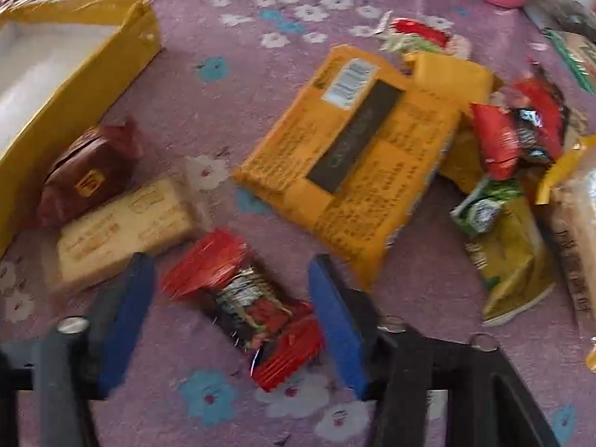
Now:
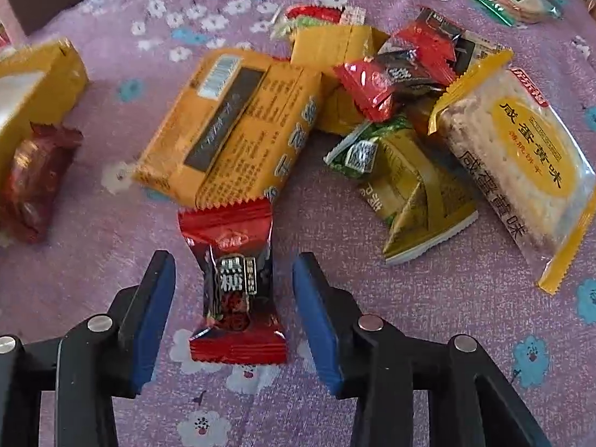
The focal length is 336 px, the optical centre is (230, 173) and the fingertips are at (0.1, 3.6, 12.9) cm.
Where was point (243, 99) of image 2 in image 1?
[379, 118]
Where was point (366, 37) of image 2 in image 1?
[490, 81]
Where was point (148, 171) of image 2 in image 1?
[259, 176]
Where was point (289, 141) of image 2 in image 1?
[425, 180]
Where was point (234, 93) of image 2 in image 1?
[368, 108]
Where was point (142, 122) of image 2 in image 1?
[230, 111]
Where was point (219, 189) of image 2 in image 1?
[346, 217]
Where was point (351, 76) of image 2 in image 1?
[483, 124]
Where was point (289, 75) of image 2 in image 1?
[429, 104]
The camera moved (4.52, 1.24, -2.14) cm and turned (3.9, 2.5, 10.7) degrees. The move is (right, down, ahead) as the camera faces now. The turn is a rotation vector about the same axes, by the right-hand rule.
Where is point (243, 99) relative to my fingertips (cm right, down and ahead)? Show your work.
Same point in image 1: (379, 118)
Lens distortion: too large to triangulate
Estimated depth ≈ 15.6 cm
Right of the camera = (x − centre x) × depth / focal length = (243 − 230) × 15.6 / 336 = 0.6 cm
Down from the camera = (y − centre y) × depth / focal length = (99 − 173) × 15.6 / 336 = -3.4 cm
From the fingertips = (right, down, depth) − fingertips = (0.6, -3.4, 15.6) − (0.1, 3.6, 12.9) = (0.5, -7.0, 2.7) cm
If I closed now, would that point be between the fingertips? no
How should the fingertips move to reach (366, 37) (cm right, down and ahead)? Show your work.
Same point in image 1: (490, 81)
Lens distortion: too large to triangulate
Estimated depth ≈ 16.6 cm
Right of the camera ≈ 7.7 cm
Down from the camera ≈ -7.6 cm
From the fingertips = (right, down, depth) − fingertips = (7.7, -7.6, 16.6) − (0.1, 3.6, 12.9) = (7.6, -11.2, 3.7) cm
If I closed now, would that point be between the fingertips? no
